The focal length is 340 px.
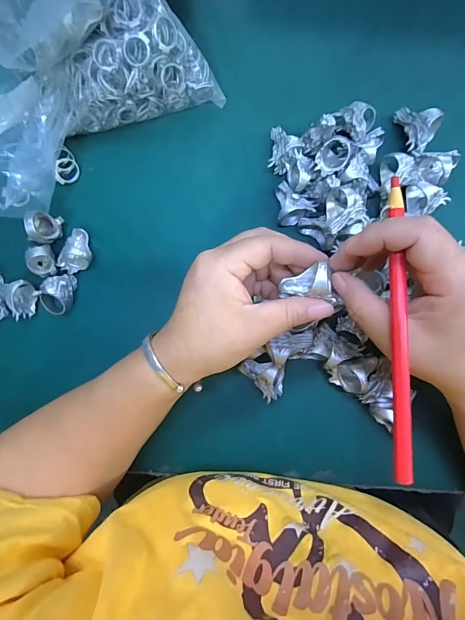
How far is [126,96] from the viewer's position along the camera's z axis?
11.57 inches

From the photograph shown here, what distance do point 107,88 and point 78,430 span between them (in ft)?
0.870

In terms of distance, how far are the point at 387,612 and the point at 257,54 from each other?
0.420 m

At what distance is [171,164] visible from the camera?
321mm

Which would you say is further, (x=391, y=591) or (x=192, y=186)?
(x=192, y=186)

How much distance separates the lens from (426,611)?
6.74 inches

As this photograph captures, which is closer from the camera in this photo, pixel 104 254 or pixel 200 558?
pixel 200 558

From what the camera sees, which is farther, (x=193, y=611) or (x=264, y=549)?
(x=264, y=549)

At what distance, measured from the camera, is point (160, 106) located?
312mm

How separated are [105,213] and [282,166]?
169 mm

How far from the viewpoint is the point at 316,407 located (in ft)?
0.941

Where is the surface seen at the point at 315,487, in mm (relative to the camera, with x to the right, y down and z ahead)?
(59, 127, 247)

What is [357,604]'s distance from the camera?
16.8cm

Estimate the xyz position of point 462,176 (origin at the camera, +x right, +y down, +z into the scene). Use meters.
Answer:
(0.207, -0.120, 0.310)

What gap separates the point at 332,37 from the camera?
320 millimetres

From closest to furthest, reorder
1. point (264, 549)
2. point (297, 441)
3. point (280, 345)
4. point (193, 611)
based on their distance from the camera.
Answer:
point (193, 611)
point (264, 549)
point (280, 345)
point (297, 441)

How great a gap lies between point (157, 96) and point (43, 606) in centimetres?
35.3

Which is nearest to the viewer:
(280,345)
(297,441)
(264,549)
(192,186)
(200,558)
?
(200,558)

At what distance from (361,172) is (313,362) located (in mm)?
163

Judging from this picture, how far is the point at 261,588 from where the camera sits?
175mm

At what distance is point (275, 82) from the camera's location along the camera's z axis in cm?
31.8

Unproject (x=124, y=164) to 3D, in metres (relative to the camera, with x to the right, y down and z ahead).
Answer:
(-0.102, -0.138, 0.326)

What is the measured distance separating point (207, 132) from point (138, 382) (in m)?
0.236
